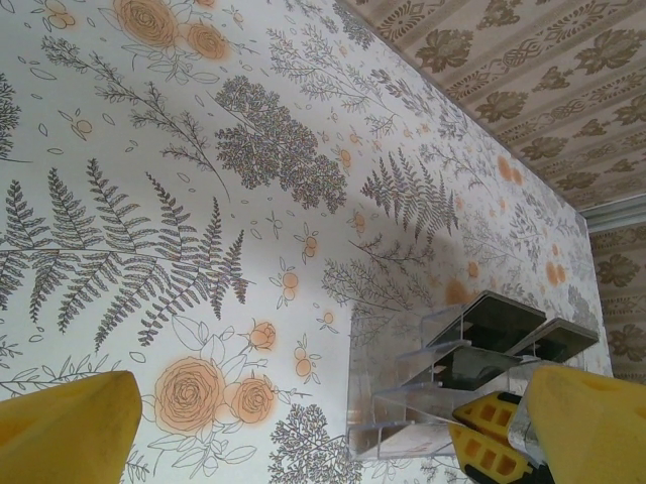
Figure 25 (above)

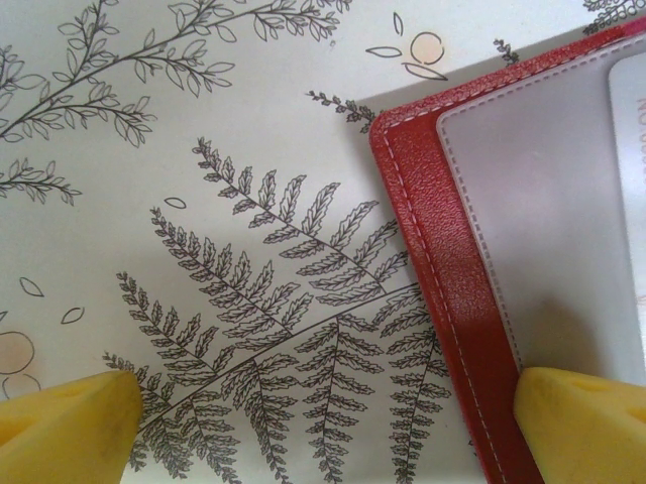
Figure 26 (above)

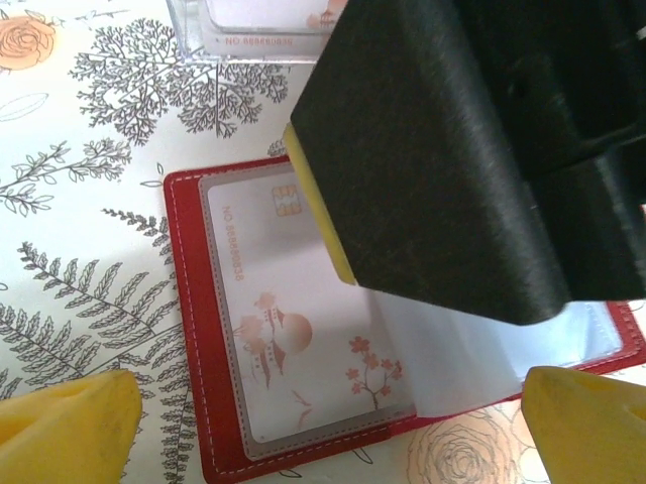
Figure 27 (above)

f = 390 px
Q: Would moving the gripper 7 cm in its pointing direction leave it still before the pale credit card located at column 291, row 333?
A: No
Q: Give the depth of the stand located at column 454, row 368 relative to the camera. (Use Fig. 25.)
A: About 25.5 cm
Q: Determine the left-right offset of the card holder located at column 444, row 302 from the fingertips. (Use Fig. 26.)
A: Right by 2.5 cm
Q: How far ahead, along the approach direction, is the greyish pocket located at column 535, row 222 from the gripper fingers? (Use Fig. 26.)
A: About 1.2 cm
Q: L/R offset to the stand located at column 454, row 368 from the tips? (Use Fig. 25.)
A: Right by 8.1 cm
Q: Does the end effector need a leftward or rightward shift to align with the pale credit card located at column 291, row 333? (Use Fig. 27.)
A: Left
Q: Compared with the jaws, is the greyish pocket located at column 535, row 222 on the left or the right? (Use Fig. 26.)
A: Right
